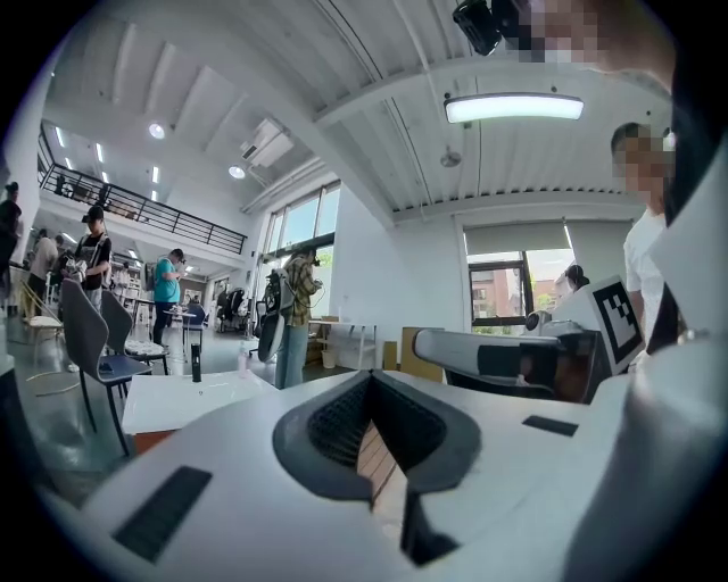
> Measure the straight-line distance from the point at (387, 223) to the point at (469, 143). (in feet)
Approximately 5.2 feet
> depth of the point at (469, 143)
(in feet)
Approximately 4.2 feet
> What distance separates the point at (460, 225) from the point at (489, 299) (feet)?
Approximately 3.8 feet
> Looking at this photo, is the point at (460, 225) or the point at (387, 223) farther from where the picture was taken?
The point at (387, 223)
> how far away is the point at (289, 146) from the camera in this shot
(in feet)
Approximately 11.3 feet
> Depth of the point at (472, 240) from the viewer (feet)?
Approximately 7.5 feet
